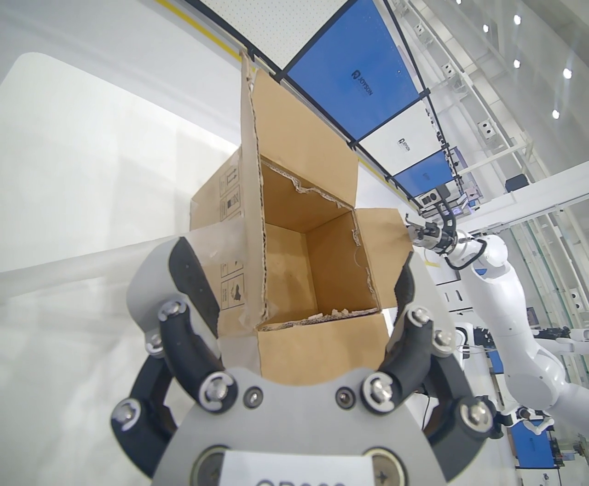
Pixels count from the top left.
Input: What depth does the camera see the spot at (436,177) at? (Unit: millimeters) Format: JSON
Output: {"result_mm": 4379}
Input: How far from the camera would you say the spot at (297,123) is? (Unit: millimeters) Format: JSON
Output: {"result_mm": 359}
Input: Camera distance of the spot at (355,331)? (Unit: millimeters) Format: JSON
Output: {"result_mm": 331}
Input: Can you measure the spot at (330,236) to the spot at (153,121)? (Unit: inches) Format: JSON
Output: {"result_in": 16.7}
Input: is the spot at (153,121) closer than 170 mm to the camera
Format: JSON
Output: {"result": false}
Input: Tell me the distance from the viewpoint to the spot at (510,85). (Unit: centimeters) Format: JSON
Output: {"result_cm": 530.9}
